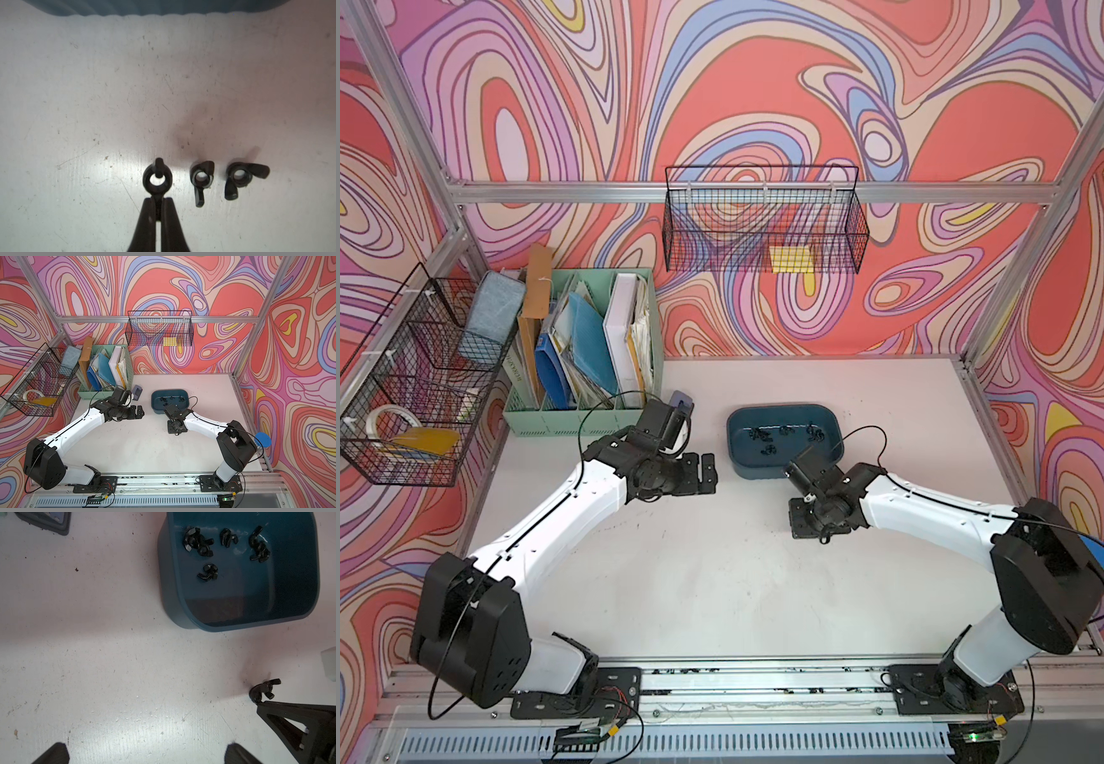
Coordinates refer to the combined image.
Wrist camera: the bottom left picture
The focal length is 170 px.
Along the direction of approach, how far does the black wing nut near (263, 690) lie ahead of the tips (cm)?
17.9 centimeters
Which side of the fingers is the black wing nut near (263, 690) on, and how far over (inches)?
right by 8.3 inches
